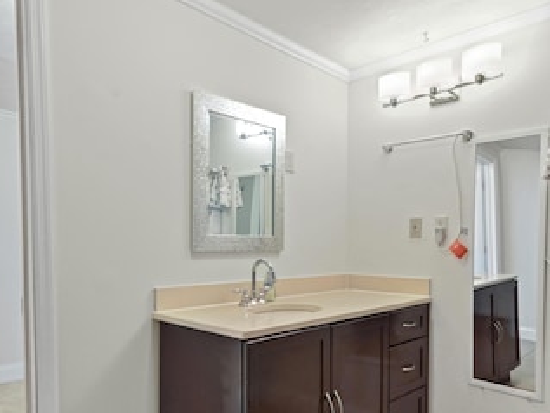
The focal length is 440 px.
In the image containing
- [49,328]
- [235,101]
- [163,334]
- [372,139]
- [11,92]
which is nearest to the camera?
[49,328]

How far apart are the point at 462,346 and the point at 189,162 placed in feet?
5.67

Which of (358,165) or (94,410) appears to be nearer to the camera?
(94,410)

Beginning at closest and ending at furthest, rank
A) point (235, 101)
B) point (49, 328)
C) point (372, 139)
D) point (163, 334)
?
point (49, 328), point (163, 334), point (235, 101), point (372, 139)

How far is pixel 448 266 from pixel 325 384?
1.06 meters

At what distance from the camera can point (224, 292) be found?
214 cm

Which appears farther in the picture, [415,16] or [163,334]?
[415,16]

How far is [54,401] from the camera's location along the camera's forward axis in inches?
60.0

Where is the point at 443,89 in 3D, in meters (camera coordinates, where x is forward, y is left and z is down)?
(2.47, -0.92, -0.62)

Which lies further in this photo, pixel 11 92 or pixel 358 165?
pixel 11 92

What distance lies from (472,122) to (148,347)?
1.99 meters

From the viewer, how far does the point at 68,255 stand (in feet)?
5.36

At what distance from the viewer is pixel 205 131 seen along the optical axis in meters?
2.11

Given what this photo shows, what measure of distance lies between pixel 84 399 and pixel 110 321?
12.1 inches

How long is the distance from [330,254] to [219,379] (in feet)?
4.54

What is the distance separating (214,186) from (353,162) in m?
1.12

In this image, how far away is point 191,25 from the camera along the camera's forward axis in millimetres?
2124

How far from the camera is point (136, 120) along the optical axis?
6.18 ft

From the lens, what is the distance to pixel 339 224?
2.84m

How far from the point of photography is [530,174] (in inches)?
85.7

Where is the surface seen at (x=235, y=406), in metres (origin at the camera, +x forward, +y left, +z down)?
(1.47, 0.14, 0.71)

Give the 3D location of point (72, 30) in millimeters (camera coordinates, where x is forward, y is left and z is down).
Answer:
(1731, 764, -647)

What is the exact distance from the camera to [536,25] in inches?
87.3
